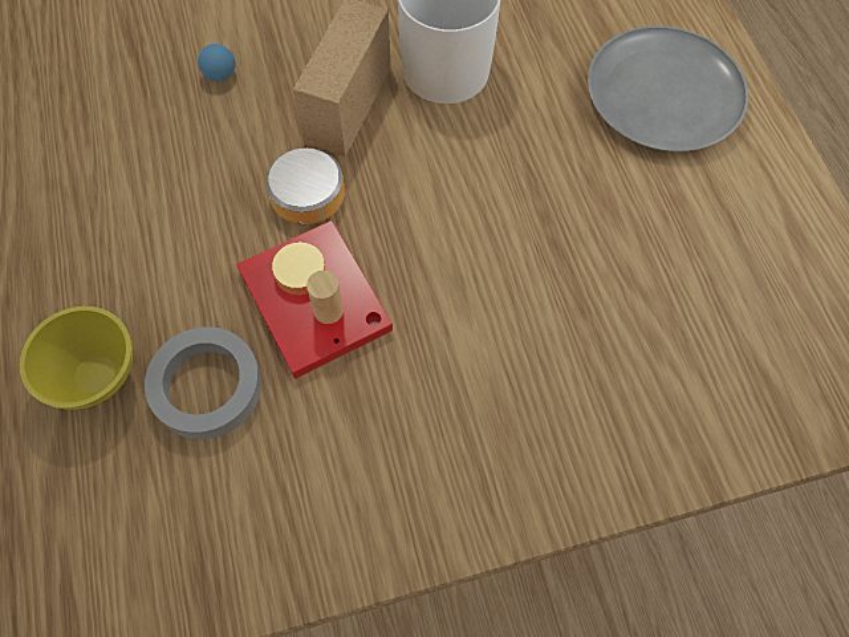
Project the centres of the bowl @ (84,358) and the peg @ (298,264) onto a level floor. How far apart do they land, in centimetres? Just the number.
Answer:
23
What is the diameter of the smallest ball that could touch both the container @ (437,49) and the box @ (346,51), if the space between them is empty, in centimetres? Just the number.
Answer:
1
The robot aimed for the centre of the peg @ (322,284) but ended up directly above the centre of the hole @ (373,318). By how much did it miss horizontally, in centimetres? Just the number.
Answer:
5
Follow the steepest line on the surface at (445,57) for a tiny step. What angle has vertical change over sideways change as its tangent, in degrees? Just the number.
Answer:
89
